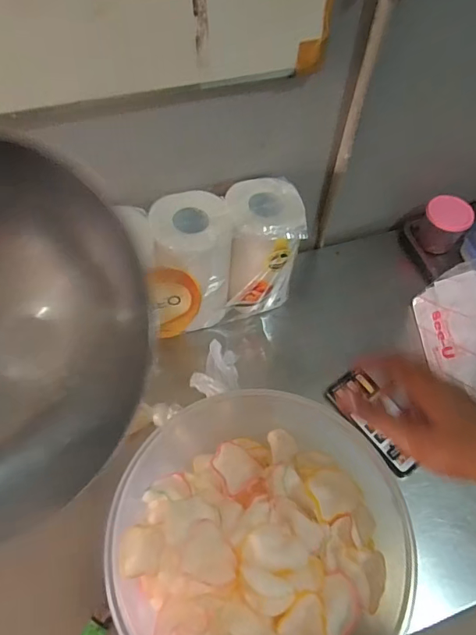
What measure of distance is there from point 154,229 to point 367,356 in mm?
453

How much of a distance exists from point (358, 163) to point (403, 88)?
15.9 cm

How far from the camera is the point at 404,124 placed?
0.912 m

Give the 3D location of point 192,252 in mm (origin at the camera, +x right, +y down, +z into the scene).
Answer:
(-60, -85, 595)

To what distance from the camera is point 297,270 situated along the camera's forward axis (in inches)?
35.02

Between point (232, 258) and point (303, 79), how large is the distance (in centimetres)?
25.3

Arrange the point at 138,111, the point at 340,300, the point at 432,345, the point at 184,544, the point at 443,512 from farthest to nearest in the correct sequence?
1. the point at 340,300
2. the point at 432,345
3. the point at 443,512
4. the point at 138,111
5. the point at 184,544

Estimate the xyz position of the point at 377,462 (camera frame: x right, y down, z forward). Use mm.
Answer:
(135, 141, 439)

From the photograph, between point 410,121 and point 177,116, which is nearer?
point 177,116

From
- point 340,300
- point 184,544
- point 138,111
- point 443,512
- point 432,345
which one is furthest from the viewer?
point 340,300

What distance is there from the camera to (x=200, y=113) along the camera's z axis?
56.9cm

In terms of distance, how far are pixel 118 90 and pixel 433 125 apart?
0.628 meters

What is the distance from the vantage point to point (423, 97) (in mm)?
875

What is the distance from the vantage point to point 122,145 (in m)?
0.562

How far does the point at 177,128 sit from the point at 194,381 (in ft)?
1.130

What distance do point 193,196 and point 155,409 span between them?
30.8 centimetres

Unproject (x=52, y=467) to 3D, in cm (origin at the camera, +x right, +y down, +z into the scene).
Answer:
(-16.7, 13.5, 40.8)

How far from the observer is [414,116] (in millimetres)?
897

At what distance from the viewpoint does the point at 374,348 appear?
0.820 meters

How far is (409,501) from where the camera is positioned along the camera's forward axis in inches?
25.20

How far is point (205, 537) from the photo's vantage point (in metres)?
0.402
